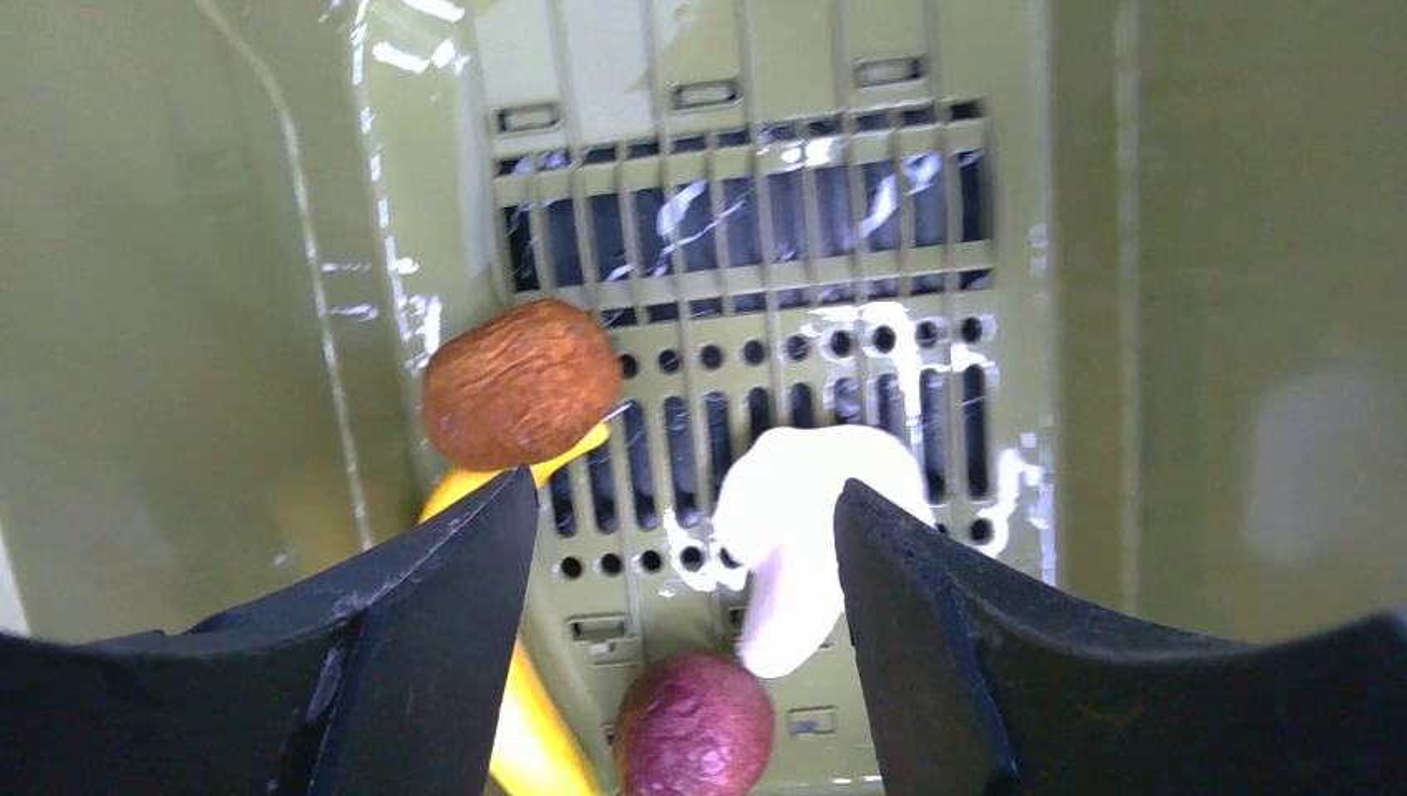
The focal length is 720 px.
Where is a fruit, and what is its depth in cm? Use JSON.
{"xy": [696, 722], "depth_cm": 23.6}
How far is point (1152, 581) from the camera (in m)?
0.218
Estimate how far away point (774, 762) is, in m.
0.287
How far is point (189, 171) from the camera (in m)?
0.182
